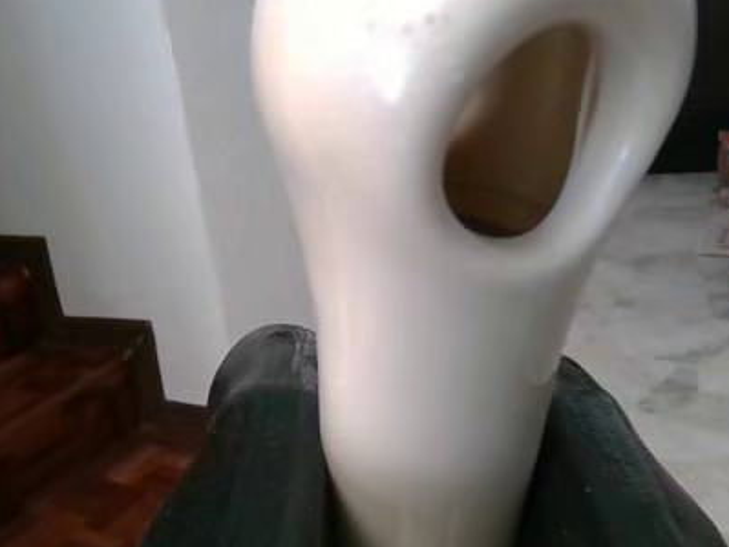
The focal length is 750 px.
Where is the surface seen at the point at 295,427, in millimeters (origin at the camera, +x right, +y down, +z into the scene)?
(-6, 14, 67)

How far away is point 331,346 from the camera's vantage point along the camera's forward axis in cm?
6.2

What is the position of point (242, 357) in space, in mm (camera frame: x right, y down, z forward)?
(-14, 9, 82)

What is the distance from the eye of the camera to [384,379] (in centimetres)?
5.9

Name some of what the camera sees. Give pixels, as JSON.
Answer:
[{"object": "cream brush handle", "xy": [466, 244]}]

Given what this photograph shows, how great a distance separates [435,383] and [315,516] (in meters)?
0.01

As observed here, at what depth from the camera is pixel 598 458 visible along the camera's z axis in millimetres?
70

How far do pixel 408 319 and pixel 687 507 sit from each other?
0.03 metres

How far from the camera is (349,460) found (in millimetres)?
64

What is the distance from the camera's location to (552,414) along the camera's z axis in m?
0.08

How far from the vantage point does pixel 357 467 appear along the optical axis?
64 millimetres

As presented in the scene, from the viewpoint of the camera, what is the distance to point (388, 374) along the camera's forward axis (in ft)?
0.19

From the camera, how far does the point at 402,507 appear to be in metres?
0.07

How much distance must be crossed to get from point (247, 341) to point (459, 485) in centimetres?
3.4
